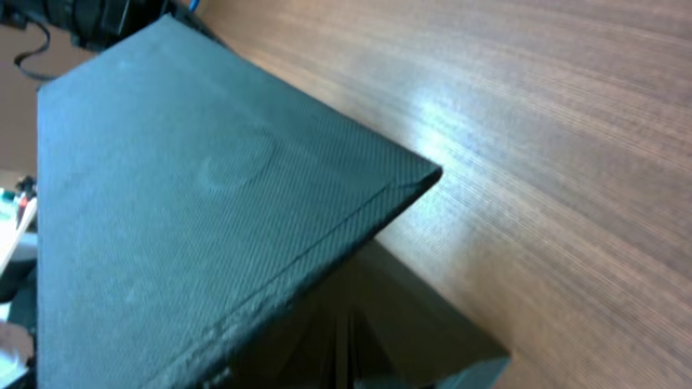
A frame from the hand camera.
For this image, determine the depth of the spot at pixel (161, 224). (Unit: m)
~0.114 m
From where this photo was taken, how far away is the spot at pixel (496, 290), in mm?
~259 mm
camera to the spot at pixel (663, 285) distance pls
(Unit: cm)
~20.6 cm
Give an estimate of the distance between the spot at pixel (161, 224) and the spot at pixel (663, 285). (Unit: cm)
~27.0 cm
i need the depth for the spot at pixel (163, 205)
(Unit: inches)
~4.6 in
